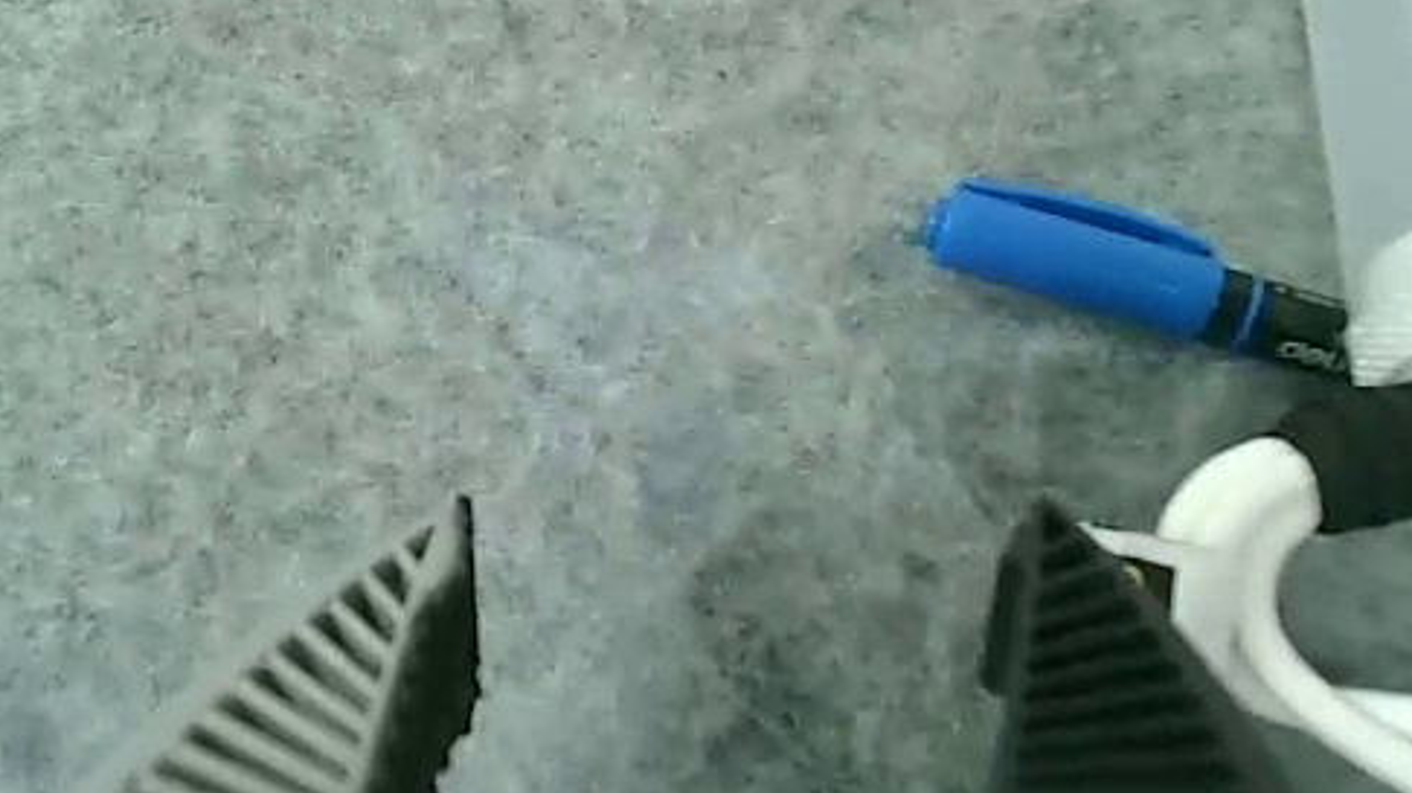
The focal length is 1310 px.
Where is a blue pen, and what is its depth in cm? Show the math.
Pixel: (1093, 265)
Edge pixels: (1129, 323), (1158, 219)
Size in pixels = √((1158 - 1129)² + (323 - 219)²) = 108 px
True size ≈ 1.5 cm
Depth = focal length × true size / size in pixels = 1310 × 1.5 / 108 = 18.2 cm
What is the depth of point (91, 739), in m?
0.175
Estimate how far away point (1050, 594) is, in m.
0.114
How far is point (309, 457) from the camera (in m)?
0.185
